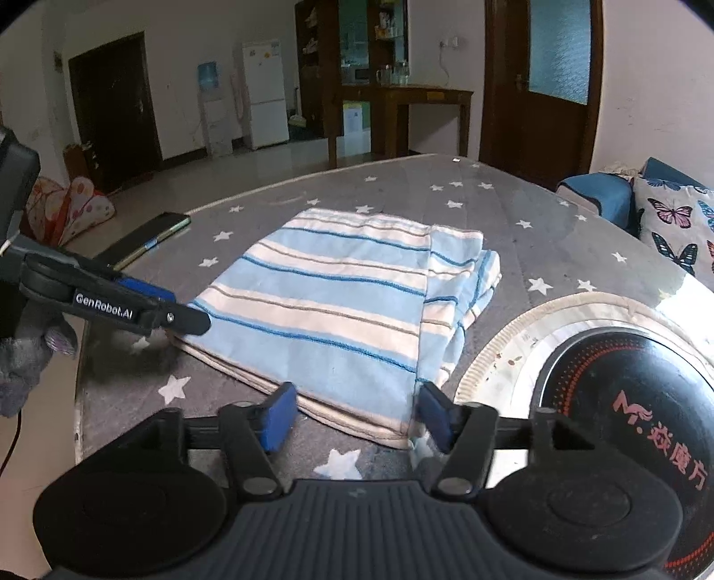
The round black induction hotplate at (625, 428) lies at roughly 160 millimetres from the camera.
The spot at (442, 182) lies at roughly 491 millimetres from the camera.
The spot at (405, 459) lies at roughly 163 millimetres from the camera.
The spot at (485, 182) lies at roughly 498 millimetres from the camera.
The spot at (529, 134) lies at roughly 1833 millimetres from the camera.
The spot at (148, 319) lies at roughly 160 millimetres from the camera.
